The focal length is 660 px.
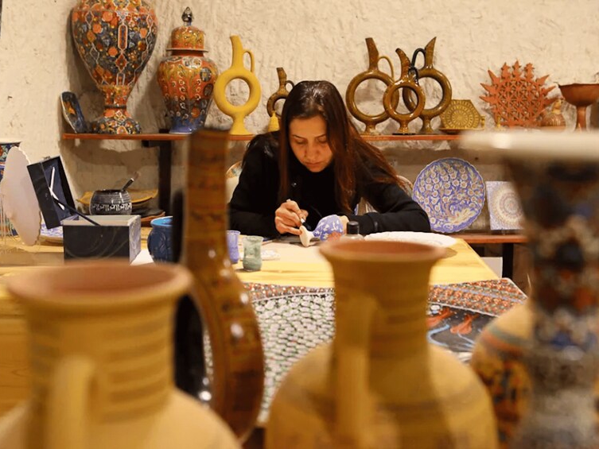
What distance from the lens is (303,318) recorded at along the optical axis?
1.22 metres

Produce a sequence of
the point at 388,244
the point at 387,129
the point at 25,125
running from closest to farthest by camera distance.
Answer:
the point at 388,244, the point at 25,125, the point at 387,129

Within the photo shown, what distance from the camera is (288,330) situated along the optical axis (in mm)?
1136

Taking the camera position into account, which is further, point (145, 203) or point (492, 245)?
point (492, 245)

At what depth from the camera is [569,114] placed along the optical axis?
3.54 metres

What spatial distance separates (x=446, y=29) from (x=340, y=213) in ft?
5.07

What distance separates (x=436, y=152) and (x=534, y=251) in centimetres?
322

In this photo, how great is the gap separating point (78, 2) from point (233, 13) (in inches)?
31.6

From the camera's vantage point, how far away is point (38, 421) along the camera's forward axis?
422 millimetres

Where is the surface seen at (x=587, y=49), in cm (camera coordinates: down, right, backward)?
(-94, 155, -352)

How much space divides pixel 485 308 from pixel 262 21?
8.78ft

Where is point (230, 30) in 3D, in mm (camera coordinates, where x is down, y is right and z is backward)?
(-1062, -378, -3584)

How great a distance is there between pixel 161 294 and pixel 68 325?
0.06 m

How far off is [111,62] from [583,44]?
2465 mm

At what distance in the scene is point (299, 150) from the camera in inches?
93.1

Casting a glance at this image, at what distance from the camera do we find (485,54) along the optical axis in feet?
11.5

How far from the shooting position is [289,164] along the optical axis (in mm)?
2514

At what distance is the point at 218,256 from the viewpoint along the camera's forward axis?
26.0 inches

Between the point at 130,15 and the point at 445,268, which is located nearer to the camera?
the point at 445,268

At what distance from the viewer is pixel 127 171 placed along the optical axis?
3709 mm

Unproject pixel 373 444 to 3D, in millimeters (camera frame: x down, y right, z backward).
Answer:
(165, 56, -492)

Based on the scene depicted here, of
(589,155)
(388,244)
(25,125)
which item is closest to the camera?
(589,155)

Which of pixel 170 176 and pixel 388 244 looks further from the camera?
pixel 170 176
